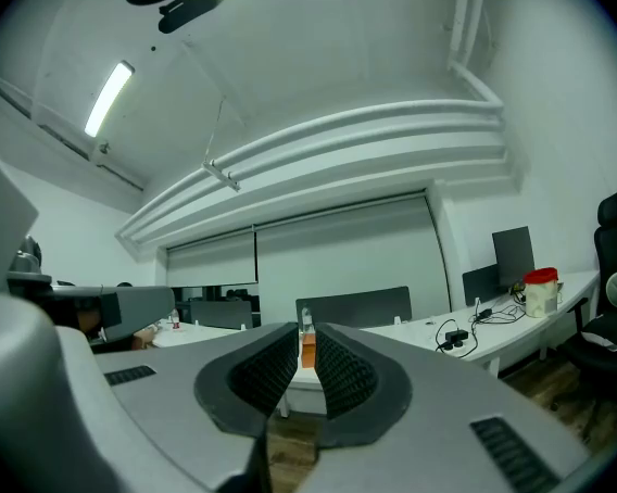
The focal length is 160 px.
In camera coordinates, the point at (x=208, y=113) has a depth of 167 centimeters.
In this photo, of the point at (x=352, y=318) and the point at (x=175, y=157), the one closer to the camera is the point at (x=352, y=318).
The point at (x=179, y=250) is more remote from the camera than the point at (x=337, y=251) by 73 centimeters.
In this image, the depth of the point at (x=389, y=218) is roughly 141 centimeters.
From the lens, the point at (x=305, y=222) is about 166 centimeters away.
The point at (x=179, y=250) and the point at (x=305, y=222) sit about 213 centimeters from each other.
